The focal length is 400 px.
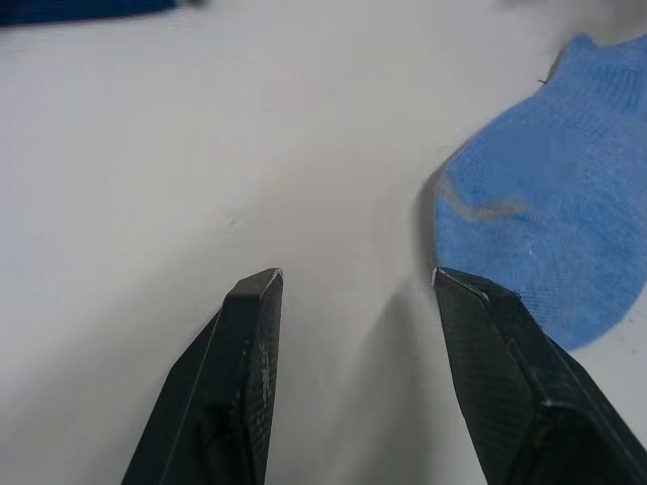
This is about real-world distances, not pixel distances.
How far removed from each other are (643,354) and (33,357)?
0.168 metres

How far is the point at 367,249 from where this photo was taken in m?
0.122

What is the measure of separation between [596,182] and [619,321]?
0.057m

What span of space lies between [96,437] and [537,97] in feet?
0.657

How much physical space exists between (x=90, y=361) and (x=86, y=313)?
12 millimetres

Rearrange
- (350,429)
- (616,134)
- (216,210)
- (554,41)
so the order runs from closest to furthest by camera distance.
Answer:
(350,429), (216,210), (616,134), (554,41)

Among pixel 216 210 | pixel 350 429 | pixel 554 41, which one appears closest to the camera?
pixel 350 429

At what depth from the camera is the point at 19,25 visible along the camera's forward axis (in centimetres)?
14.3

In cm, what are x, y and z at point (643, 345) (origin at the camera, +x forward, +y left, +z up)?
(12.5, -10.2, -3.3)

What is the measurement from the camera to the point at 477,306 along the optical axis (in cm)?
7.4

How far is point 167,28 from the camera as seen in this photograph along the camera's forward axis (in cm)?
16.1

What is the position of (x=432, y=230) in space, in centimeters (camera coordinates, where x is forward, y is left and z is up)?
(13.0, -3.6, 0.3)

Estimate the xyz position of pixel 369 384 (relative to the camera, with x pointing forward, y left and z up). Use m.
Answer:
(0.102, -0.013, -0.036)

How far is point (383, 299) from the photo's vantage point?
0.115 m

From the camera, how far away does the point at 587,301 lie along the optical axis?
0.405ft

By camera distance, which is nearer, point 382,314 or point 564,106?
point 382,314

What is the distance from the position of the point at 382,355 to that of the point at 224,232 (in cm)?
5.5

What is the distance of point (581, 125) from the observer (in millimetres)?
171

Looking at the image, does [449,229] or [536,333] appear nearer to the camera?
[536,333]

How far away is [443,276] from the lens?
94 millimetres

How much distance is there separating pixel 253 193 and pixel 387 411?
7.3cm

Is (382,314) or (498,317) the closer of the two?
(498,317)

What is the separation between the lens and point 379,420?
0.098 meters
